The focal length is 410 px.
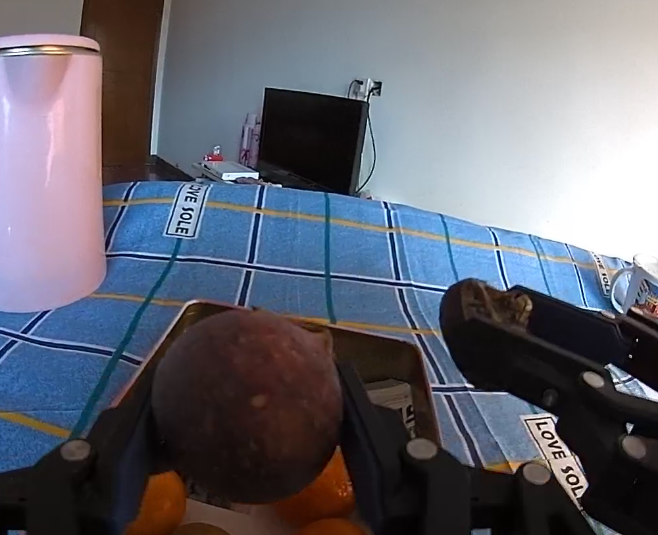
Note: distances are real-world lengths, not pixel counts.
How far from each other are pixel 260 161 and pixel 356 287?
1948 millimetres

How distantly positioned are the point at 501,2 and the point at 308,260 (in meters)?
1.415

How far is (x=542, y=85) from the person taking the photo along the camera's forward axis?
3.797ft

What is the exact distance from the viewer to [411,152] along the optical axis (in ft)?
5.419

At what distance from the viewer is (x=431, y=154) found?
1577 mm

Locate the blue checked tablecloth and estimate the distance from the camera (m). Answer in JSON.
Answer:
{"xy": [293, 249], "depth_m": 0.421}

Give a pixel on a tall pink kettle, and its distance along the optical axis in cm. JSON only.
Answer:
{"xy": [31, 173], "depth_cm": 22.2}

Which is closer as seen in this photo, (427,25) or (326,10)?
(427,25)

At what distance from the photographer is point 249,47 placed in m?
2.451

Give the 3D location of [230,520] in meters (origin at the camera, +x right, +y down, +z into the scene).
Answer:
(-0.039, 0.116, 0.153)

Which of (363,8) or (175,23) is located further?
(175,23)

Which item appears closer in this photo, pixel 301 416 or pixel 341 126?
pixel 301 416

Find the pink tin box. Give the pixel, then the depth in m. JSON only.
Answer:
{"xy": [418, 400], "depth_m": 0.218}

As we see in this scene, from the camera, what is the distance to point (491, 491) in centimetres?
7.2

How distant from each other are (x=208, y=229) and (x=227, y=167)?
6.440ft

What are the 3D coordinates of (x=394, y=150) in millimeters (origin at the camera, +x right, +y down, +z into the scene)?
(302, -511, 1717)

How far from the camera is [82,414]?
0.180 meters

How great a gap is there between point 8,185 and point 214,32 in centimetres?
324.4

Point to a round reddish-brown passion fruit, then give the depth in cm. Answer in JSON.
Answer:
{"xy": [247, 407], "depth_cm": 7.7}

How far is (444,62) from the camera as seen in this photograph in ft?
4.697

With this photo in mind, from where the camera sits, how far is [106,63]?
329.7 centimetres

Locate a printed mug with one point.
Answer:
(649, 285)
